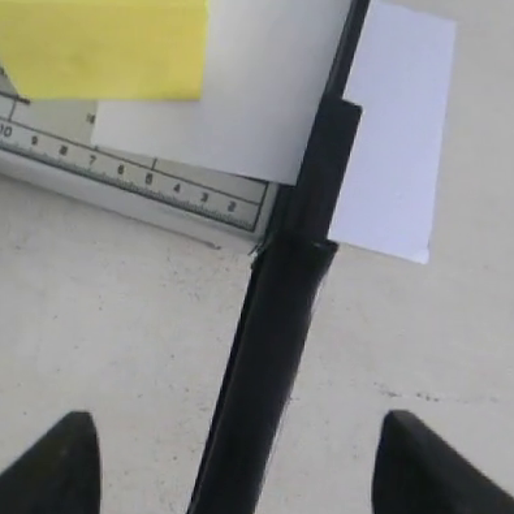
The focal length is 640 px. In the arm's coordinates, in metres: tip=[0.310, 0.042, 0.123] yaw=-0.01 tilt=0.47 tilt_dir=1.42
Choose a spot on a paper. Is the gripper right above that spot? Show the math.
Paper: at (272, 48)
Spot straight below the gripper: (239, 454)
Gap right in the picture ≈ 0.018 m
Gap up in the picture ≈ 0.127 m
Picture right, in the arm's axes = (cos(yaw), sin(yaw)) = (cos(-0.01), sin(-0.01)) = (1.000, -0.010)
Picture up, in the arm's axes = (-sin(yaw), cos(yaw)) = (0.010, 1.000)
Move = gap right × picture right + gap up × picture up = 0.018 × (1.000, -0.010) + 0.127 × (0.010, 1.000) = (0.019, 0.127) m
Goal = tip + move = (0.310, 0.042) + (0.019, 0.127) = (0.329, 0.169) m
Length of the move = √(0.019² + 0.127²) = 0.128 m
Lined up (within 0.02 m)? 0.128 ≥ 0.02, so no
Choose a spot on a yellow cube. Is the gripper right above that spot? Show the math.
Yellow cube: at (60, 48)
Spot straight below the gripper: (239, 454)
Gap right in the picture ≈ -0.049 m
Gap up in the picture ≈ 0.105 m
Picture right, in the arm's axes = (cos(yaw), sin(yaw)) = (cos(-0.01), sin(-0.01)) = (1.000, -0.010)
Picture up, in the arm's axes = (-sin(yaw), cos(yaw)) = (0.010, 1.000)
Move = gap right × picture right + gap up × picture up = -0.049 × (1.000, -0.010) + 0.105 × (0.010, 1.000) = (-0.048, 0.105) m
Goal = tip + move = (0.310, 0.042) + (-0.048, 0.105) = (0.262, 0.147) m
Length of the move = √((-0.048)² + 0.105²) = 0.115 m
Lined up (within 0.02 m)? 0.115 ≥ 0.02, so no
